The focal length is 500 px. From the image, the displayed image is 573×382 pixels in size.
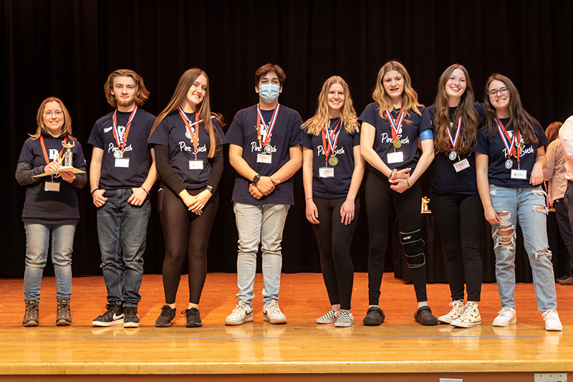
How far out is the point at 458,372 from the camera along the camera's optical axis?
2346mm

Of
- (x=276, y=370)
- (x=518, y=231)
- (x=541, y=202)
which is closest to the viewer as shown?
(x=276, y=370)

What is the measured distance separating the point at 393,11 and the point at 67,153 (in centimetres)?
454

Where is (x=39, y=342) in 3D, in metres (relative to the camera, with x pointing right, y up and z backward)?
(-1.35, -0.83, -2.75)

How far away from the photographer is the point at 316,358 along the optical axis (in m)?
2.39

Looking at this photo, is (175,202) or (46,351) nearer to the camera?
(46,351)

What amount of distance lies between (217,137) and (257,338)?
1.30m

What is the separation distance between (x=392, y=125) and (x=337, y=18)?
359 cm

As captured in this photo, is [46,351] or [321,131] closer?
[46,351]

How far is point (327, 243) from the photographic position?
126 inches

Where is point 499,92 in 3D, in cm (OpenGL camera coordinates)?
(130, 60, -305)

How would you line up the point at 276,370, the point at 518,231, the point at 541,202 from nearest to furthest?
the point at 276,370 < the point at 541,202 < the point at 518,231

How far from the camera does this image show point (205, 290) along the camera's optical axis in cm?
473

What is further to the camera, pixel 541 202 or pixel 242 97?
pixel 242 97

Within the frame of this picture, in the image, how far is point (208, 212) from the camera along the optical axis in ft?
10.5

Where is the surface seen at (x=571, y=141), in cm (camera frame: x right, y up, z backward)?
(183, 32, -322)

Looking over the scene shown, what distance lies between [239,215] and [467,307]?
5.02ft

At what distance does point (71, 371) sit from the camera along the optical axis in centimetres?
234

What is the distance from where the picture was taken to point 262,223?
3.32 m

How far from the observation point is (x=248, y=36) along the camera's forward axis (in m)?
6.18

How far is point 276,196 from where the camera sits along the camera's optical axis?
3260 mm

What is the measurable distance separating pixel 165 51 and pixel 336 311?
13.9ft

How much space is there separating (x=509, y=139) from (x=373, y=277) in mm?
1183
